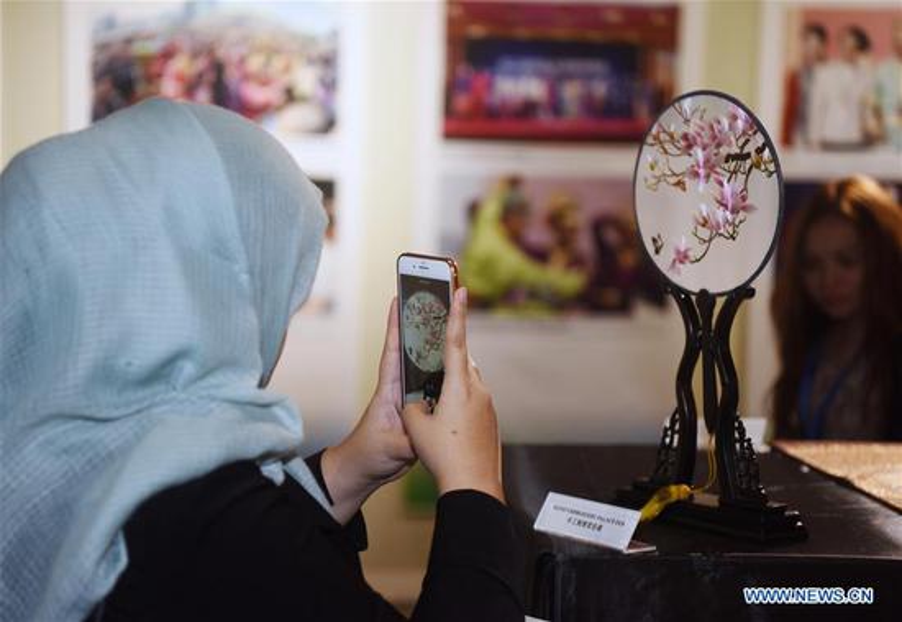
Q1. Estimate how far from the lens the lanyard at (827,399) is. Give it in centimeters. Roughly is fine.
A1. 270cm

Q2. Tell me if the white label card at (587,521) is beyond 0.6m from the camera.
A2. yes

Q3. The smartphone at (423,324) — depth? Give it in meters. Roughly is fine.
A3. 1.62m

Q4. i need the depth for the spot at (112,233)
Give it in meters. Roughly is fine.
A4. 1.41m

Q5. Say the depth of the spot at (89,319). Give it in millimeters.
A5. 1403mm

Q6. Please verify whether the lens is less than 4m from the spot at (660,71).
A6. yes

